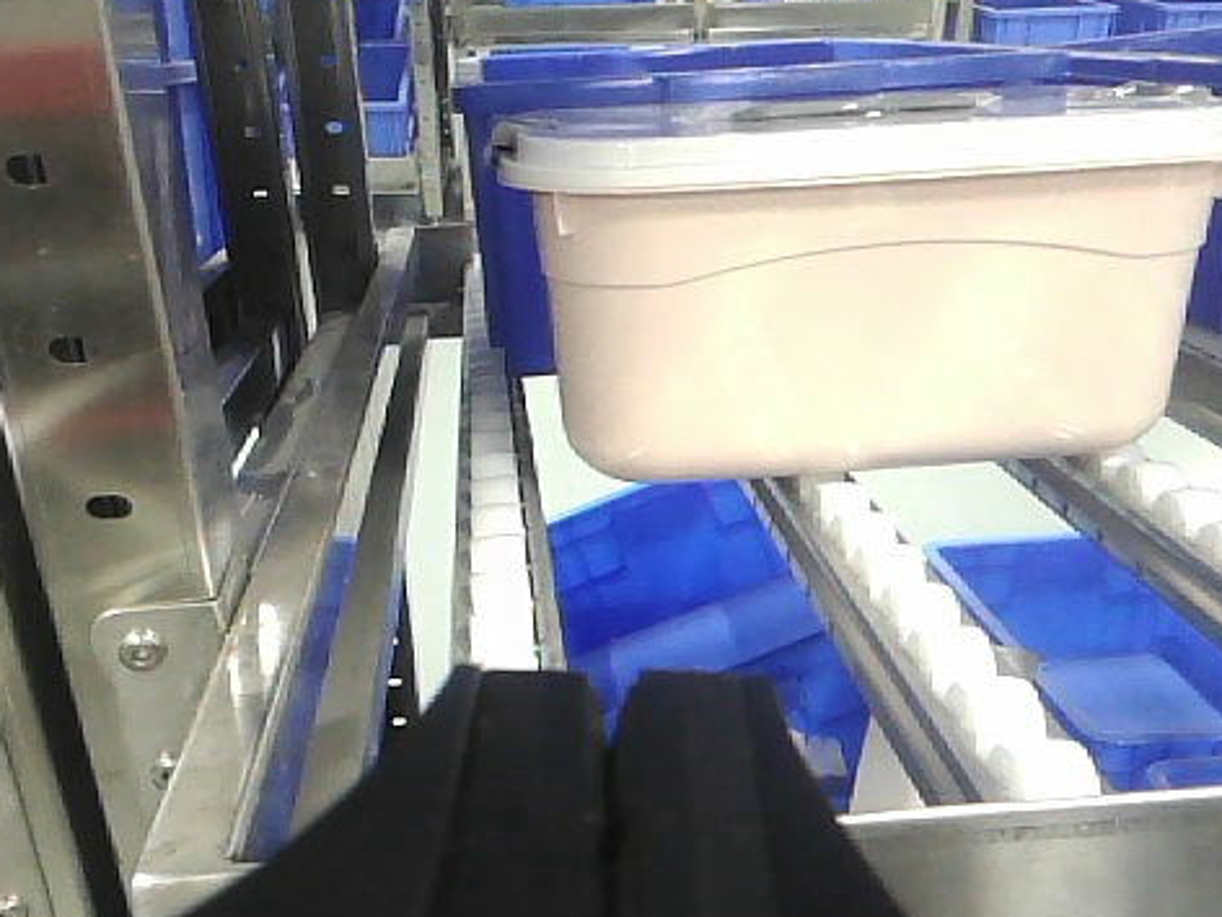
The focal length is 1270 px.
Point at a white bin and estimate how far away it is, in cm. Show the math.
Pixel: (871, 296)
Opposite edges: (547, 290), (1203, 239)
Apparent span = sqrt((1203 - 547)^2 + (290 - 239)^2) = 658 px
True span: about 27.9 cm
Distance from the camera = focal length * true span / apparent span = 1270 * 27.9 / 658 = 53.8 cm
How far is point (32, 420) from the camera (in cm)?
34.3
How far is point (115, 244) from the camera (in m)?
0.324
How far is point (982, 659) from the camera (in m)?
0.427
